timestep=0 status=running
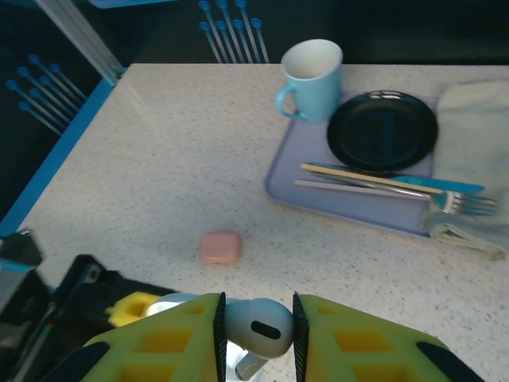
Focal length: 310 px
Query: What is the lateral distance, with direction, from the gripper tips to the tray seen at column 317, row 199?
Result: 3.3 in to the right to line up with the tray seen at column 317, row 199.
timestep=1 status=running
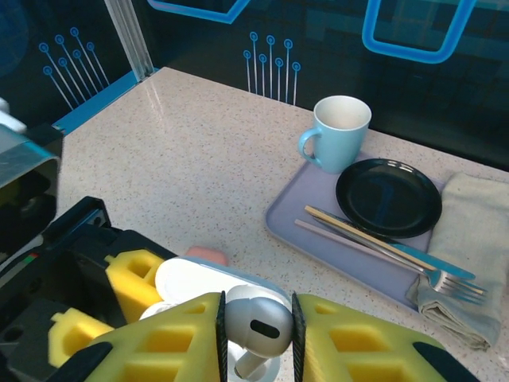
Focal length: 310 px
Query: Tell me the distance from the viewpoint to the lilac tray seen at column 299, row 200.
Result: I'd estimate 19.1 in.
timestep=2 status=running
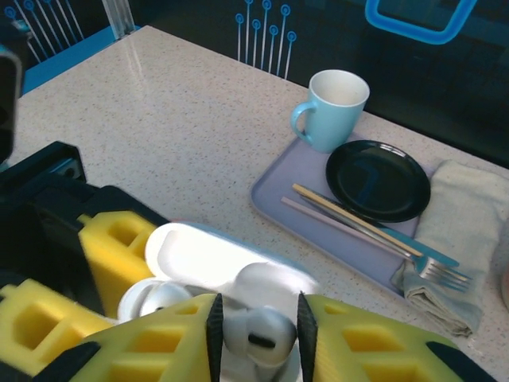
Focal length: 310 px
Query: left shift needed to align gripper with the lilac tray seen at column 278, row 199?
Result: Nope.
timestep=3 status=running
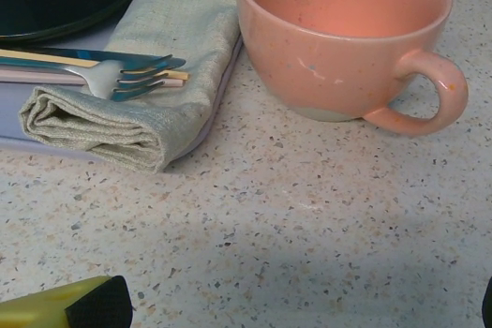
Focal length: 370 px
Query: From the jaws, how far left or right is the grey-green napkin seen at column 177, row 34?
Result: 3.4 in to the left, roughly.
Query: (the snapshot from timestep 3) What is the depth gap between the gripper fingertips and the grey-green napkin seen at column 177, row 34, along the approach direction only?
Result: 7.7 in more.
